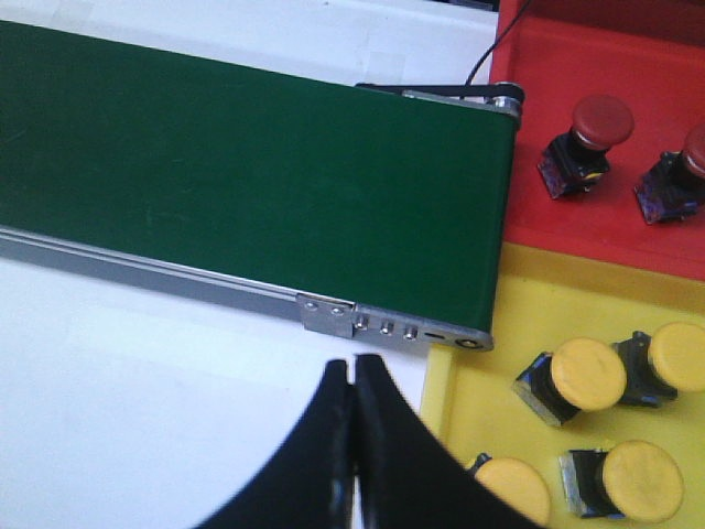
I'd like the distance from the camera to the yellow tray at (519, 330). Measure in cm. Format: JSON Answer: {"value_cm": 36.8}
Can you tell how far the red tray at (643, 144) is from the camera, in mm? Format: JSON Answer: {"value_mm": 426}
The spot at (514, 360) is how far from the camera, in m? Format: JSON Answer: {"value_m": 0.360}
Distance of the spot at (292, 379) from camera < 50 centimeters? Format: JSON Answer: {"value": true}
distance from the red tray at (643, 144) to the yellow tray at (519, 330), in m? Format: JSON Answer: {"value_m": 0.187}
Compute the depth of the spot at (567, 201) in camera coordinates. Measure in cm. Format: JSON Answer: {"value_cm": 40.6}
